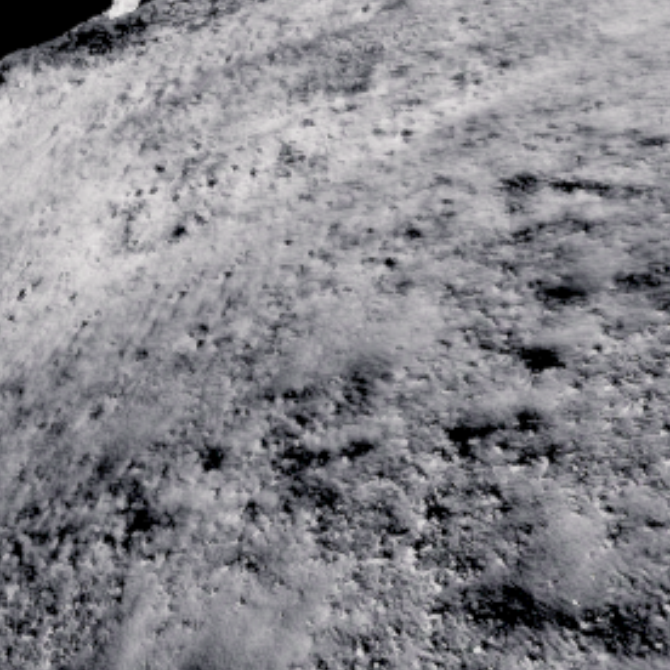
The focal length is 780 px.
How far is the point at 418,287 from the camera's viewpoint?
34.1ft

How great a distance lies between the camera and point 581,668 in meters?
4.05

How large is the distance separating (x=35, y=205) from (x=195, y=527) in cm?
2752

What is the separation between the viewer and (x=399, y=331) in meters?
9.51

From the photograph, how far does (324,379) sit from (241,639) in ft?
12.8

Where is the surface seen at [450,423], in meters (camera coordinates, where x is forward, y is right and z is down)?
(7.07, 1.08, 0.83)

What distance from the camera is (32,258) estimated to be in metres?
27.0

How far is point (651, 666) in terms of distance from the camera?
3787 mm

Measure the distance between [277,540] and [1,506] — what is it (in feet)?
20.5

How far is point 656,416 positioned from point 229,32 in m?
37.3

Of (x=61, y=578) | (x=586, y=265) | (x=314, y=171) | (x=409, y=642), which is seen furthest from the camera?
(x=314, y=171)

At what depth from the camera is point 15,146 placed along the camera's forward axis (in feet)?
151

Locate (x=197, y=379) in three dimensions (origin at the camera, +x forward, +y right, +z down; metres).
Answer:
(12.01, -1.88, 0.71)

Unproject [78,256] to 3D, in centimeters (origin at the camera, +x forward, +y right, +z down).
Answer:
(2418, -684, -206)

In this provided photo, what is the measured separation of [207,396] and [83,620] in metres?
3.89

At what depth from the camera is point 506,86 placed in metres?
15.6

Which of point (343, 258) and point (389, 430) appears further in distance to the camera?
point (343, 258)

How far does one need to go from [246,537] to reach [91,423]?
20.3 feet

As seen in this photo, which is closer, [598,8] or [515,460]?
[515,460]

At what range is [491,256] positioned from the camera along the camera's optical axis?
993 centimetres

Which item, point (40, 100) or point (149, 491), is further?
point (40, 100)

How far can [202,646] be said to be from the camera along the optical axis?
6363 mm

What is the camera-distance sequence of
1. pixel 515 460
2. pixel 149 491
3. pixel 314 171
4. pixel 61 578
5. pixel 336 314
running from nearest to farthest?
1. pixel 515 460
2. pixel 61 578
3. pixel 149 491
4. pixel 336 314
5. pixel 314 171
